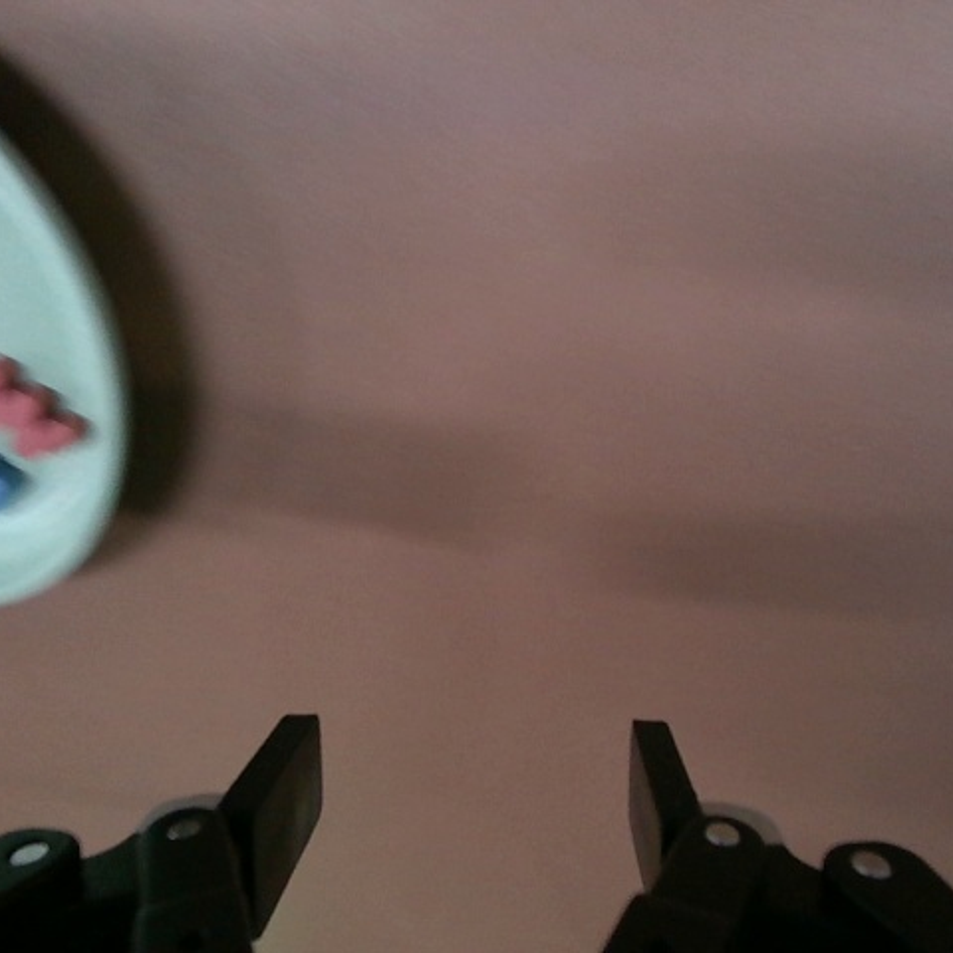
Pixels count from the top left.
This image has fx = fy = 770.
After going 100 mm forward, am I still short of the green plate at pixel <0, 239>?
no

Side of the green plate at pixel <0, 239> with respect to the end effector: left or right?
left

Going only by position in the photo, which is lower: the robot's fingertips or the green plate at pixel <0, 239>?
the robot's fingertips

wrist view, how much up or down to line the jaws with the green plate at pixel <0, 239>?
up by 130 mm

